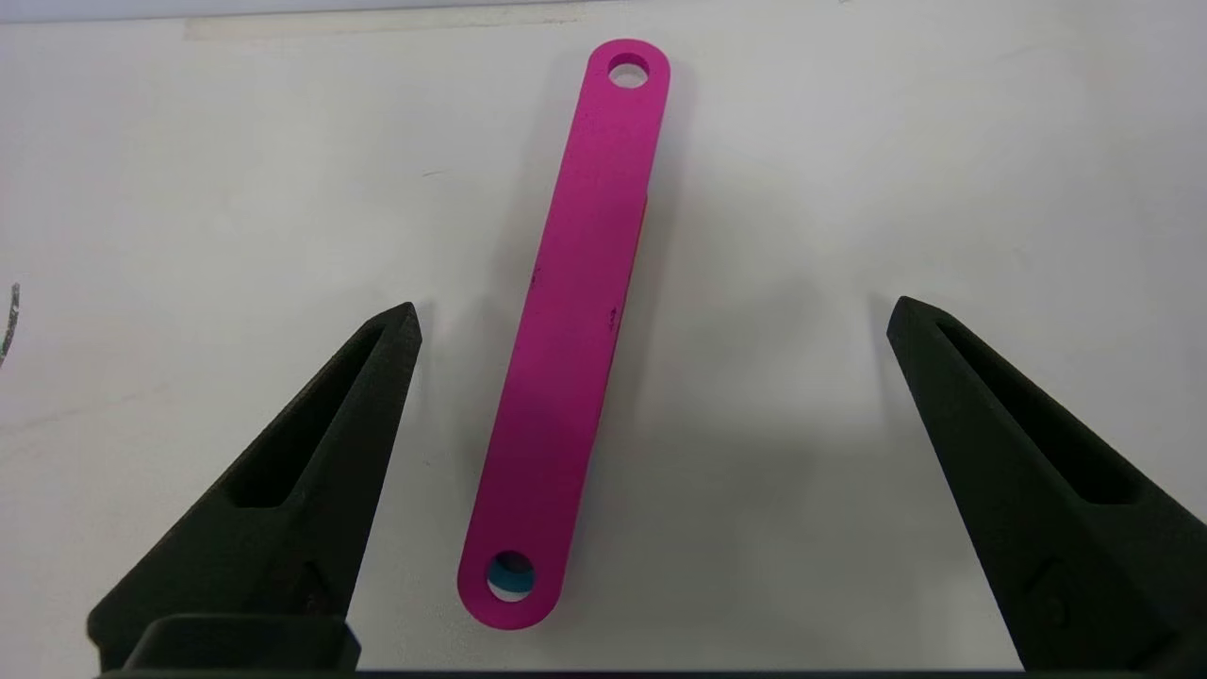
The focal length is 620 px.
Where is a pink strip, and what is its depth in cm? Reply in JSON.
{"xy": [547, 421], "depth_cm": 12.4}
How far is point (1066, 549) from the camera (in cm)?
7.7
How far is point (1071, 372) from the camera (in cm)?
14.0
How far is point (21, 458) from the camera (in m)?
0.138
